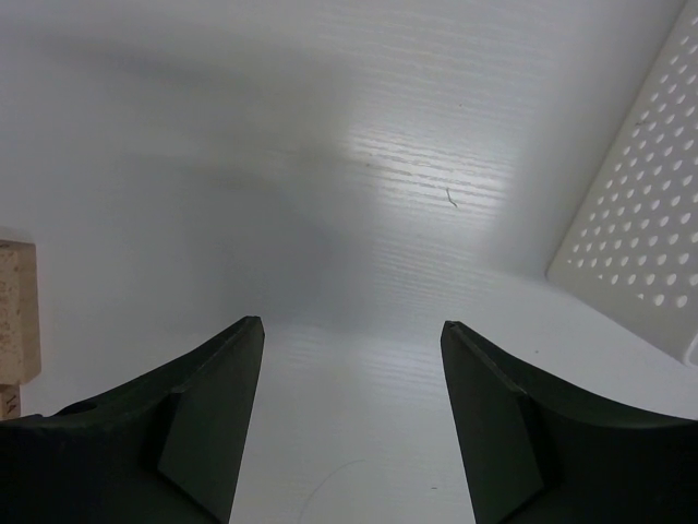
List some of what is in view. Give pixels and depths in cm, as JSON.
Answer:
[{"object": "white perforated tray", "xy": [644, 241], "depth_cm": 18.5}]

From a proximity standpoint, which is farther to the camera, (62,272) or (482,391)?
(62,272)

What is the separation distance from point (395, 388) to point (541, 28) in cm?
20.8

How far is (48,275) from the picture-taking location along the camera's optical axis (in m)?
0.223

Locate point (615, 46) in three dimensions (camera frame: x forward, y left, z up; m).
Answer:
(0.214, -0.131, 0.111)

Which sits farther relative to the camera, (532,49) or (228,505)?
(532,49)

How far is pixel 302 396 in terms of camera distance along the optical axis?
255mm

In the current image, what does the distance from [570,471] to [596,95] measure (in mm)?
219

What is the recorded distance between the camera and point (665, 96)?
0.662 ft

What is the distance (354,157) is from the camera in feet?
0.720

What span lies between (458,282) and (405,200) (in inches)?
2.22

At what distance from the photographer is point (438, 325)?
250 mm

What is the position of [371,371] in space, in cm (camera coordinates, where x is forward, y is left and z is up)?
(25.5, -0.9, -6.2)

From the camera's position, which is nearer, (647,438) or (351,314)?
(647,438)

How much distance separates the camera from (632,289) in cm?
18.2

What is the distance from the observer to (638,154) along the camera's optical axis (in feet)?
0.673

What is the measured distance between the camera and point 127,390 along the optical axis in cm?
8.5

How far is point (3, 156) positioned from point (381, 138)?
0.184 metres
